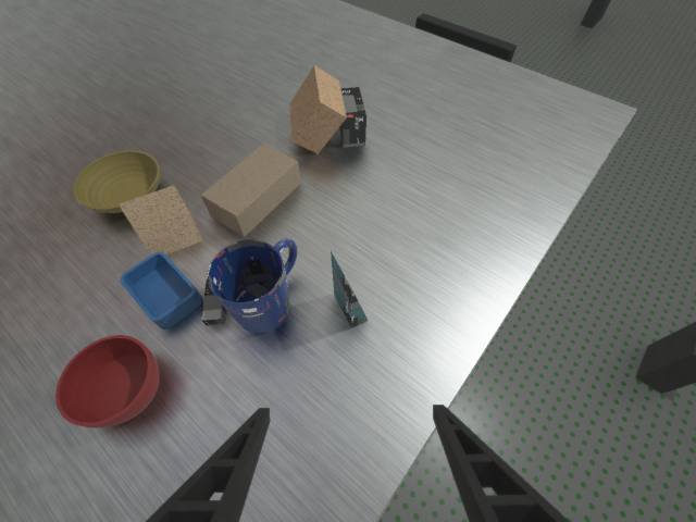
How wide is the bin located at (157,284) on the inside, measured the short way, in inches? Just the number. 2
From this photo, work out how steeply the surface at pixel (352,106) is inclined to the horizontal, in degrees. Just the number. 0
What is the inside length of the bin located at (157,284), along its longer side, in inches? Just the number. 3
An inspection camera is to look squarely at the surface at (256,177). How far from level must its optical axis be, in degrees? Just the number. 90
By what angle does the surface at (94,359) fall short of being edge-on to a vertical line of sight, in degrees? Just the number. 11
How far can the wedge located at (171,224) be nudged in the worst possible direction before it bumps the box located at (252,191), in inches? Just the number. 1
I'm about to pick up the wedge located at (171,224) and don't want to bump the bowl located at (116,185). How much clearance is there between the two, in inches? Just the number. 2
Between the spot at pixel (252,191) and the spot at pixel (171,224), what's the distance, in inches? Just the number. 4
